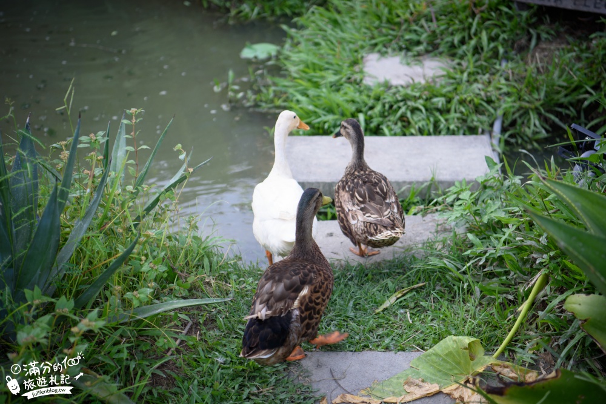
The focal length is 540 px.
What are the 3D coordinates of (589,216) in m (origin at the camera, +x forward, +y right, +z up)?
(2.04, 1.08, -0.05)

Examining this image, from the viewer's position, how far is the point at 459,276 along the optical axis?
10.7 ft

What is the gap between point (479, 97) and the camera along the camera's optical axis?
207 inches

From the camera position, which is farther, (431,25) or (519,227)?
(431,25)

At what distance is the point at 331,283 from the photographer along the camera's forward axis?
3.03 meters

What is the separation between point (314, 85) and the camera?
597 cm

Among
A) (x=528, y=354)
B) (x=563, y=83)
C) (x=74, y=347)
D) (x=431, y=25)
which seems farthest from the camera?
(x=431, y=25)

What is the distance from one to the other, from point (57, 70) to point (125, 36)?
124cm

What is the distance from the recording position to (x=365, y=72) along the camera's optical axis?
19.1 ft

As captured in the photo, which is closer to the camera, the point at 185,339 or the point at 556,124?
the point at 185,339

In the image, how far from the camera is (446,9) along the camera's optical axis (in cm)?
638

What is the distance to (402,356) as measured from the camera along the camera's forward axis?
288 cm

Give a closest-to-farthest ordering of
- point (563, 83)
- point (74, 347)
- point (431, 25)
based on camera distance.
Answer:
1. point (74, 347)
2. point (563, 83)
3. point (431, 25)

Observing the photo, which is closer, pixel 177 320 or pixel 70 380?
pixel 70 380

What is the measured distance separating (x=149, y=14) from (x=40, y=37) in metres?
1.64

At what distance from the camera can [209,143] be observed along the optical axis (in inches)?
220

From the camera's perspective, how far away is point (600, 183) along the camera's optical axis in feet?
9.75

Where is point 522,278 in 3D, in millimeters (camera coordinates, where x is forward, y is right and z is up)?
(3006, 1223, -426)

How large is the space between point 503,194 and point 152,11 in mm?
6848

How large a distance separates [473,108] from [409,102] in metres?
0.61

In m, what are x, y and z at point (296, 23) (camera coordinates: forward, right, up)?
(7.95, -0.09, 2.63)

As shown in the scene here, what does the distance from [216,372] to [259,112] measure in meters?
3.85

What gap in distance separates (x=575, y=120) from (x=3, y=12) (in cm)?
817
